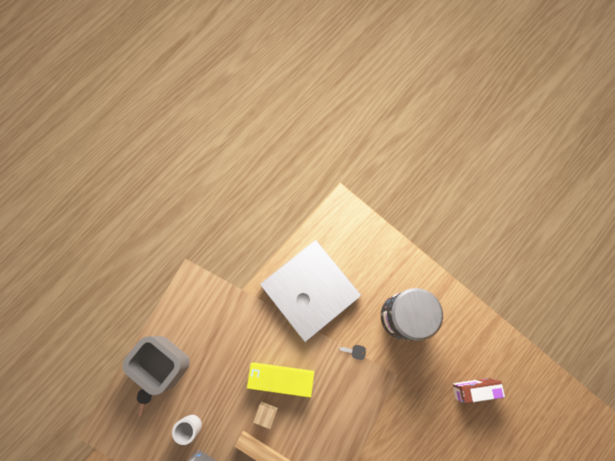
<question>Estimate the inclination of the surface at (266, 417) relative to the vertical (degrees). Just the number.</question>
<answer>90</answer>
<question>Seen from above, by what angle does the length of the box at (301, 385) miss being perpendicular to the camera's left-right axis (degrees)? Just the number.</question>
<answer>82</answer>
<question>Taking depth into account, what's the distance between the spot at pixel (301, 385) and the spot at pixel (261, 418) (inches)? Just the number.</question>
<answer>3.0</answer>
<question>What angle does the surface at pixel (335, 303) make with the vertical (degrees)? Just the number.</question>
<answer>90</answer>
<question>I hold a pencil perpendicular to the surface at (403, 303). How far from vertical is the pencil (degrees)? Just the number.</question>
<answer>1</answer>
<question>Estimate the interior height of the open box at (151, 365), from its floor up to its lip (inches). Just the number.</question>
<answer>1.9</answer>
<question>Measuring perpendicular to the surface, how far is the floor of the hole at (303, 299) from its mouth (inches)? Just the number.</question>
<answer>0.3</answer>
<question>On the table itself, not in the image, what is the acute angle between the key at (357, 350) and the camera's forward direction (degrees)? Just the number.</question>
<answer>78</answer>
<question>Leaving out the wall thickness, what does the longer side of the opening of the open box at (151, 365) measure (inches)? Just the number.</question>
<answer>2.4</answer>
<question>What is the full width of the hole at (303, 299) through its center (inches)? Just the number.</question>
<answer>0.9</answer>
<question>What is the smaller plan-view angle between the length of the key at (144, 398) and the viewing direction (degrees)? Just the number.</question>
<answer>10</answer>
